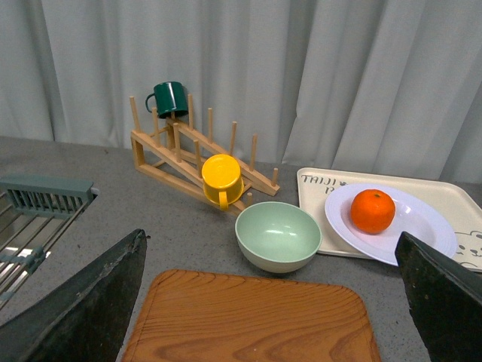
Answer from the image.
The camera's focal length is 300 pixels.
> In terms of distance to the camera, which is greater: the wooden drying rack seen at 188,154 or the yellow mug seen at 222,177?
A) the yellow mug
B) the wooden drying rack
B)
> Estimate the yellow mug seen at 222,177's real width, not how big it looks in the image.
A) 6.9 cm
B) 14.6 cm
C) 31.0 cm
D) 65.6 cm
A)
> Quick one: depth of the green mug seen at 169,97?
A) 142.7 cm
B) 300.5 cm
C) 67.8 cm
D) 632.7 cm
C)
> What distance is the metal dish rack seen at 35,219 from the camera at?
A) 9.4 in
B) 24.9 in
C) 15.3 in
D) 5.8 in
B)
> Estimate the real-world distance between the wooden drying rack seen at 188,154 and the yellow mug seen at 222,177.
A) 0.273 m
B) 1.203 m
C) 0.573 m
A)
